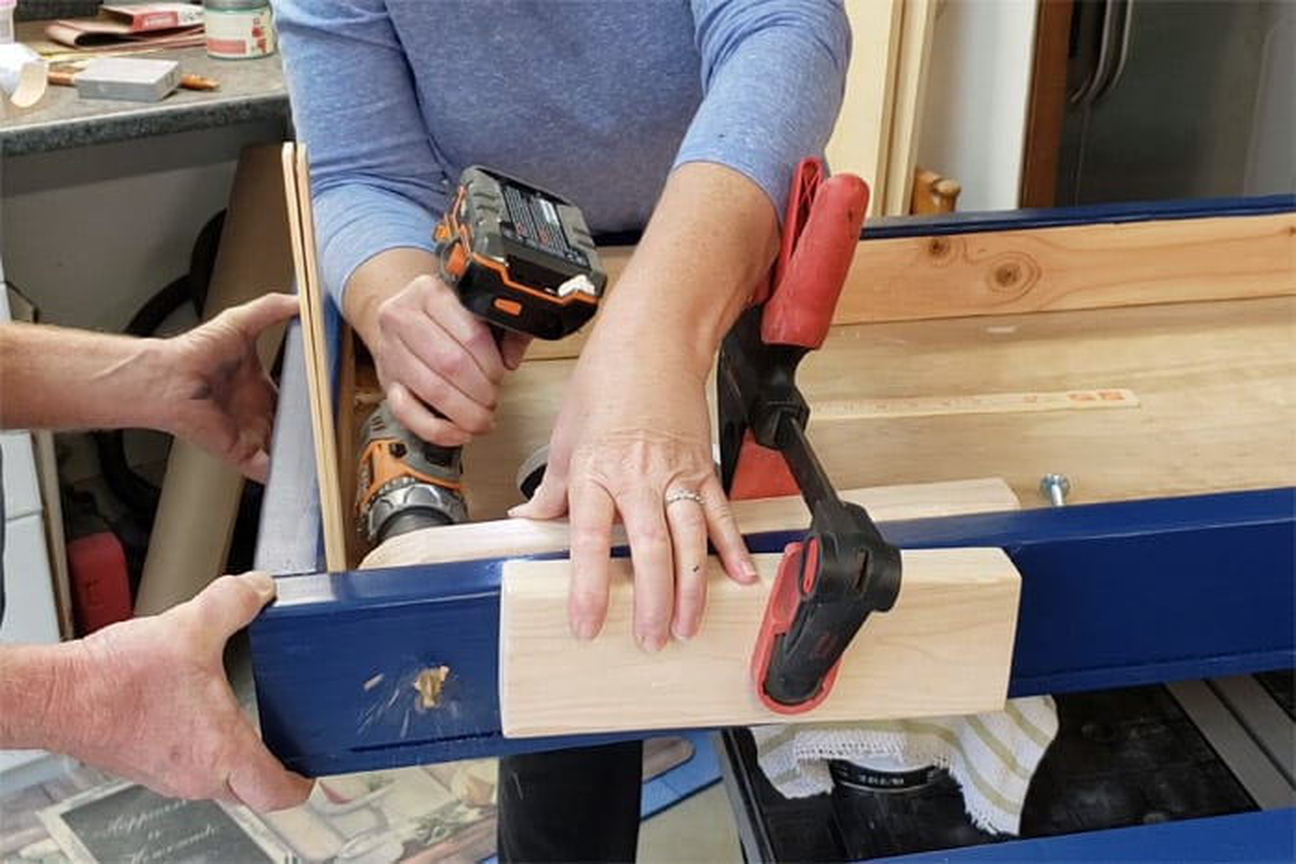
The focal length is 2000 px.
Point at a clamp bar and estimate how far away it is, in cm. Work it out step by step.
Location: (784, 454)
Endpoints: (800, 171), (806, 709)
Size in the image = sqrt((806 - 800)^2 + (709 - 171)^2) = 538 px
Actual size ≈ 28.7 cm
Distance = focal length * actual size / size in the image = 2000 * 28.7 / 538 = 106.7 cm
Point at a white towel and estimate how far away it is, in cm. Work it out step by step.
Location: (926, 740)
Endpoints: (756, 748), (1041, 755)
Size in the image = sqrt((1041 - 756)^2 + (755 - 748)^2) = 285 px
Actual size ≈ 17.9 cm
Distance = focal length * actual size / size in the image = 2000 * 17.9 / 285 = 125.6 cm
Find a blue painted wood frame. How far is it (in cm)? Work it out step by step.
Location: (1065, 611)
Endpoints: (258, 663), (1295, 530)
Size in the image = sqrt((1295 - 258)^2 + (663 - 530)^2) = 1045 px
Actual size ≈ 52.9 cm
Distance = focal length * actual size / size in the image = 2000 * 52.9 / 1045 = 101.2 cm
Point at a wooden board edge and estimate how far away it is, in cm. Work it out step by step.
Location: (745, 517)
Endpoints: (367, 555), (1011, 489)
Size in the image = sqrt((1011 - 367)^2 + (555 - 489)^2) = 647 px
Actual size ≈ 34.1 cm
Distance = focal length * actual size / size in the image = 2000 * 34.1 / 647 = 105.4 cm
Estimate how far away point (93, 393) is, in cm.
130.7
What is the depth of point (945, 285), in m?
1.463
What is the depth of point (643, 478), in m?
0.999
